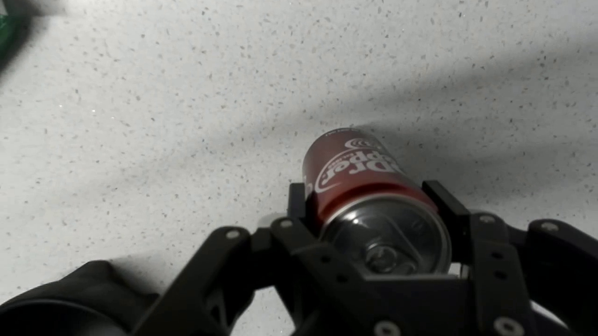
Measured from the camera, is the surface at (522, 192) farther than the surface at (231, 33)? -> yes
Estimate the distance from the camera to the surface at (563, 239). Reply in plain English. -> I'd say 10.8 centimetres.
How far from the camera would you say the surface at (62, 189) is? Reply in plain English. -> It's about 26.1 centimetres away.
